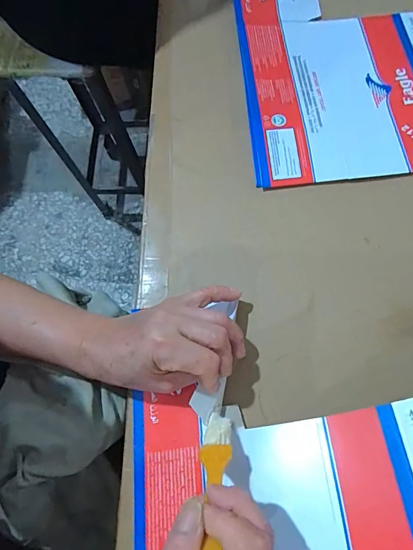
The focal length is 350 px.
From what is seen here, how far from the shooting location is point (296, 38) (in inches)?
16.81

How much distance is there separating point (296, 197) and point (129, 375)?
0.23 meters

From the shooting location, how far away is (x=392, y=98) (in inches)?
15.08

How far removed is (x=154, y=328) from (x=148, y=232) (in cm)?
14.0

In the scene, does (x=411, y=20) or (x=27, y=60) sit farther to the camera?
(x=27, y=60)

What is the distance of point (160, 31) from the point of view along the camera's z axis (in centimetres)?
45.6

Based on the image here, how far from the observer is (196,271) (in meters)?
0.34

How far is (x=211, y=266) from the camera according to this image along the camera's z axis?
34.0 centimetres

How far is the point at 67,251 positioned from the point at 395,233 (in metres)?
1.04

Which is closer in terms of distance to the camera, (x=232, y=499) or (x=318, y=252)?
(x=232, y=499)

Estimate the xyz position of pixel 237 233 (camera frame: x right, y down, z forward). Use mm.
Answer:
(33, -40, 352)

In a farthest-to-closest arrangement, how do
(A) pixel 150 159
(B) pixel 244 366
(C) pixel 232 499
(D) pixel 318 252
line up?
(A) pixel 150 159 > (D) pixel 318 252 > (B) pixel 244 366 > (C) pixel 232 499

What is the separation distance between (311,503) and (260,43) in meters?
0.47

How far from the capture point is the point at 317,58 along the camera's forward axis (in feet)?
1.35

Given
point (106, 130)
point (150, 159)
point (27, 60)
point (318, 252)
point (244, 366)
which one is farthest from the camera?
point (106, 130)

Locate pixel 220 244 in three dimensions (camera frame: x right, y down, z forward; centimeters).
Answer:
(1.6, -2.9, 34.9)

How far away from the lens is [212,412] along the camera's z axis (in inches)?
10.58

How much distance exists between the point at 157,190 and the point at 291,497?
0.30m

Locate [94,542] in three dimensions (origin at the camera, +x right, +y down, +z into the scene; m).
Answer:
(-0.108, 0.265, 0.350)

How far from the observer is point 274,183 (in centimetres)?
35.8

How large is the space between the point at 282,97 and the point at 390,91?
0.407 ft

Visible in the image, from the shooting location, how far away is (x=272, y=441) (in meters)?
0.27
